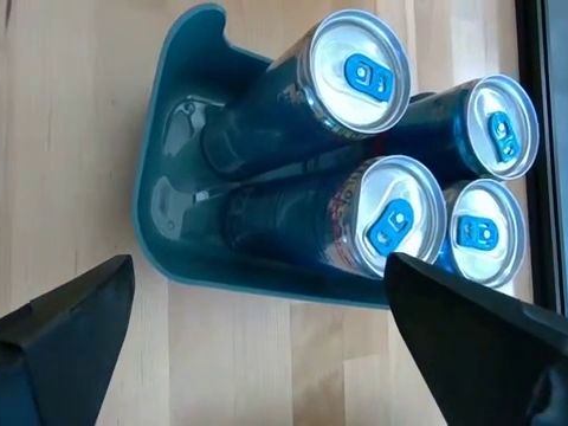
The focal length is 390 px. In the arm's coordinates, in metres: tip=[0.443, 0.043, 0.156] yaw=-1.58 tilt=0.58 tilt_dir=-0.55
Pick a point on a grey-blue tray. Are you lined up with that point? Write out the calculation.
Grey-blue tray: pixel (160, 225)
Going straight down, the gripper lands at: (190, 269)
Error right in the image ≈ -0.006 m
Error up in the image ≈ 0.028 m
Image right, in the arm's axes = (cos(yaw), sin(yaw)) = (cos(-1.58), sin(-1.58)) = (-0.009, -1.000)
Image up, in the arm's axes = (-sin(yaw), cos(yaw)) = (1.000, -0.009)
Move = error right * image right + error up * image up = -0.006 * (-0.009, -1.000) + 0.028 * (1.000, -0.009) = (0.028, 0.006) m
New position = tip + move = (0.443, 0.043) + (0.028, 0.006) = (0.471, 0.049) m
Distance to move = sqrt(0.028^2 + 0.006^2) = 0.029 m
Lined up (within 0.02 m)? 0.029 >= 0.02, so no
